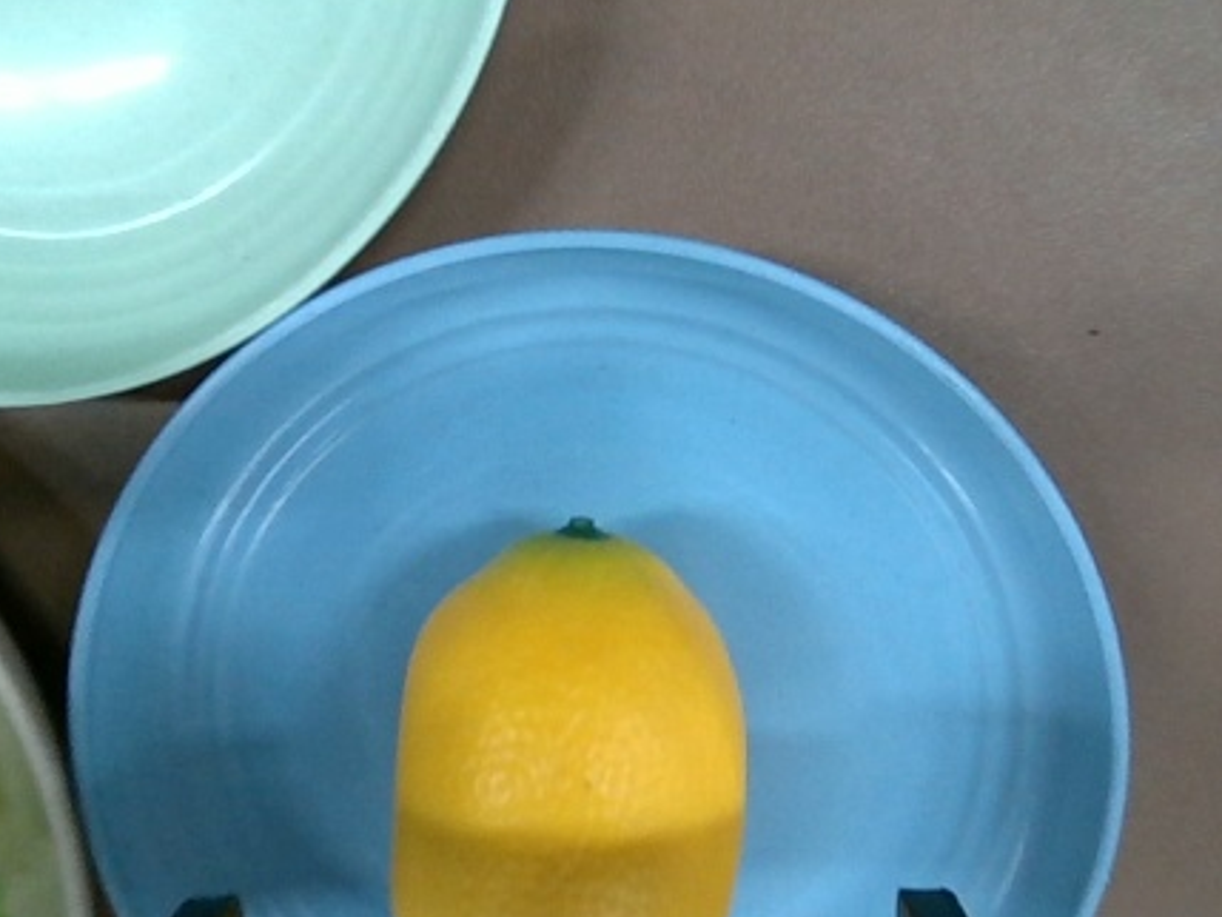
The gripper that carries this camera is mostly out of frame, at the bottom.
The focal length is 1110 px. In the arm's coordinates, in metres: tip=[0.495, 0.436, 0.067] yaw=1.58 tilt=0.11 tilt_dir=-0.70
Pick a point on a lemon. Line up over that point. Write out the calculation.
Lemon: pixel (571, 741)
Going straight down, the gripper lands at: (577, 890)
Offset right in the picture ≈ -0.001 m
Offset up in the picture ≈ 0.023 m
Picture right, in the arm's axes = (cos(yaw), sin(yaw)) = (cos(1.58), sin(1.58)) = (-0.009, 1.000)
Picture up, in the arm's axes = (-sin(yaw), cos(yaw)) = (-1.000, -0.009)
Move = offset right × picture right + offset up × picture up = -0.001 × (-0.009, 1.000) + 0.023 × (-1.000, -0.009) = (-0.023, -0.001) m
Goal = tip + move = (0.495, 0.436) + (-0.023, -0.001) = (0.472, 0.435) m
Length of the move = √((-0.023)² + (-0.001)²) = 0.023 m
Already lined up (within 0.02 m)? 0.023 ≥ 0.02, so no
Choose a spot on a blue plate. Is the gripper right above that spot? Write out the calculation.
Blue plate: pixel (690, 394)
Going straight down, the gripper lands at: (577, 890)
Offset right in the picture ≈ 0.017 m
Offset up in the picture ≈ 0.072 m
Picture right, in the arm's axes = (cos(yaw), sin(yaw)) = (cos(1.58), sin(1.58)) = (-0.009, 1.000)
Picture up, in the arm's axes = (-sin(yaw), cos(yaw)) = (-1.000, -0.009)
Move = offset right × picture right + offset up × picture up = 0.017 × (-0.009, 1.000) + 0.072 × (-1.000, -0.009) = (-0.072, 0.016) m
Goal = tip + move = (0.495, 0.436) + (-0.072, 0.016) = (0.423, 0.452) m
Length of the move = √((-0.072)² + 0.016²) = 0.074 m
Lined up (within 0.02 m)? 0.074 ≥ 0.02, so no
